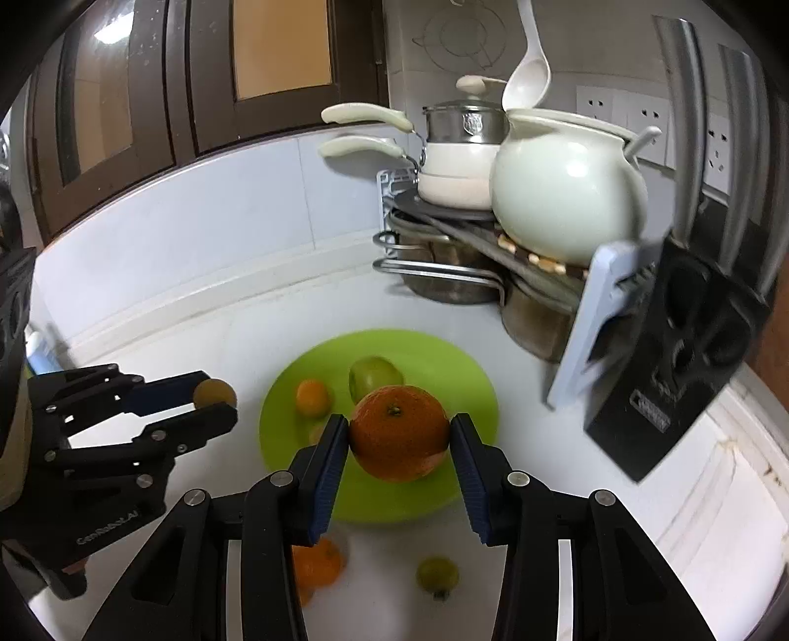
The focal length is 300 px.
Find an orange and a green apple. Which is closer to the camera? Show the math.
Orange: at (398, 435), depth ≈ 10.7 cm
Green apple: at (371, 373), depth ≈ 26.3 cm
Compare the depths: 10.7 < 26.3
Answer: orange
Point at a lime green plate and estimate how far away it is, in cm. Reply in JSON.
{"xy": [431, 364], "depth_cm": 32.1}
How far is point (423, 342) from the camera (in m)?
0.338
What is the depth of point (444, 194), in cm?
34.7
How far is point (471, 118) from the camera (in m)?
0.292
